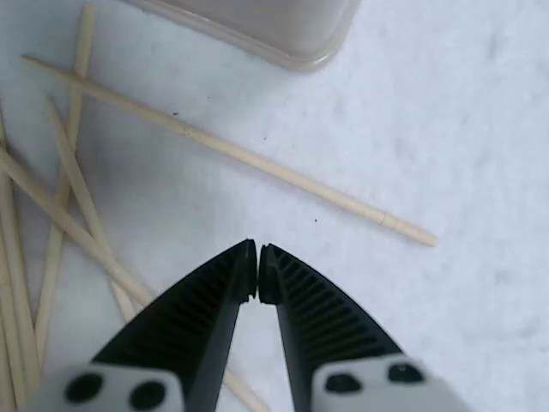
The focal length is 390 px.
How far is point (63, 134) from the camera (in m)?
0.17
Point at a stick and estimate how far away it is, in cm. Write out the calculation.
Location: (88, 87)
Opposite edges: (21, 57), (437, 242)
Size in pixels = sqrt((437 - 21)^2 + (242 - 57)^2) = 455 px
Real size ≈ 20.1 cm
Distance = focal length * real size / size in pixels = 390 * 20.1 / 455 = 17.2 cm
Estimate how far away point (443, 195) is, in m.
0.17
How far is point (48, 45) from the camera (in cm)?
17.1
